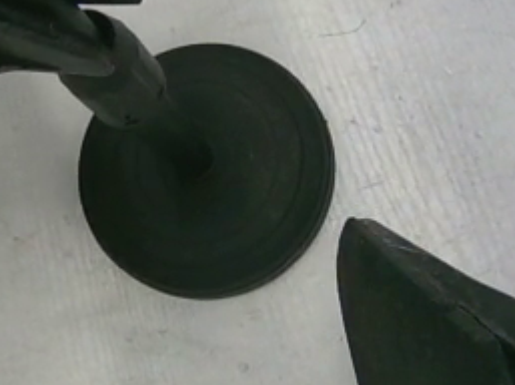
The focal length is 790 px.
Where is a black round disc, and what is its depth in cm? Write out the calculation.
Position in the image: (213, 235)
Endpoints: (116, 263), (303, 87)
Apparent span = √((303 − 116)² + (263 − 87)²) = 257 px
Actual span ≈ 10.8 cm
Depth = focal length × actual span / apparent span = 790 × 10.8 / 257 = 33.2 cm
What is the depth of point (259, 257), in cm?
31.9
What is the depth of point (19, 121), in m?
0.375
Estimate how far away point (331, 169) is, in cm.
32.1
